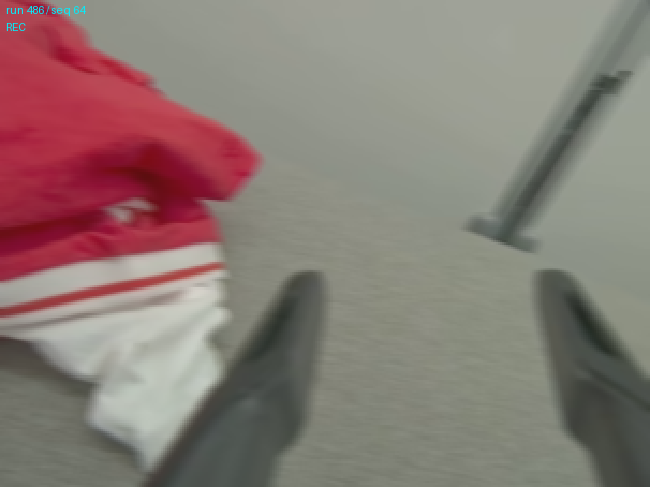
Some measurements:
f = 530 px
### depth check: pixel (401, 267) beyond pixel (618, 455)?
Yes.

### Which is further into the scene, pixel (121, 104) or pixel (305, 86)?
That would be pixel (305, 86).

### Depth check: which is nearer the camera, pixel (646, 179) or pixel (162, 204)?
Pixel (162, 204) is the nearer one.

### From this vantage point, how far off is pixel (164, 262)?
About 0.220 metres from the camera.

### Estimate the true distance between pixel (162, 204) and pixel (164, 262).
About 0.057 metres.

